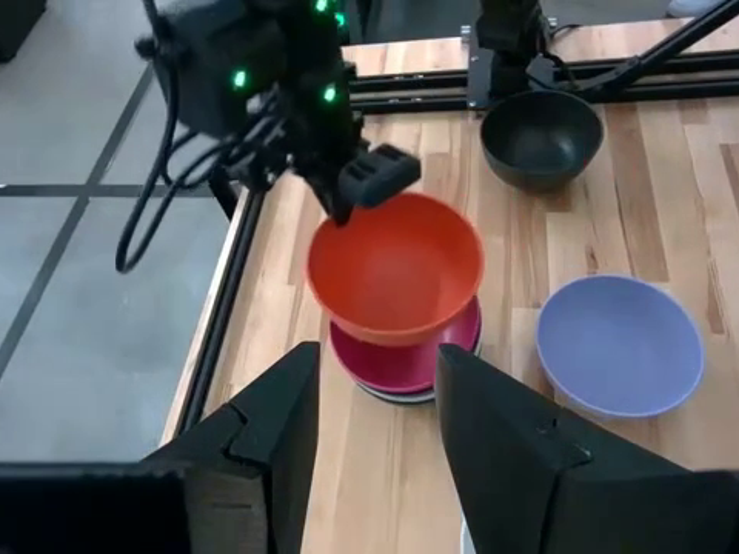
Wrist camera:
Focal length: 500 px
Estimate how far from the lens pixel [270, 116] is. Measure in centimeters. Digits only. 35.1
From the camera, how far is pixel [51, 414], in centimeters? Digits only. 163.2
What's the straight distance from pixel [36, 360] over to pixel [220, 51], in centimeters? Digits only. 192.3
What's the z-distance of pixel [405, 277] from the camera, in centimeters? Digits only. 47.1
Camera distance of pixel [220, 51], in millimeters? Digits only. 285
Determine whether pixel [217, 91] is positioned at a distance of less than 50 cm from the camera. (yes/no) yes
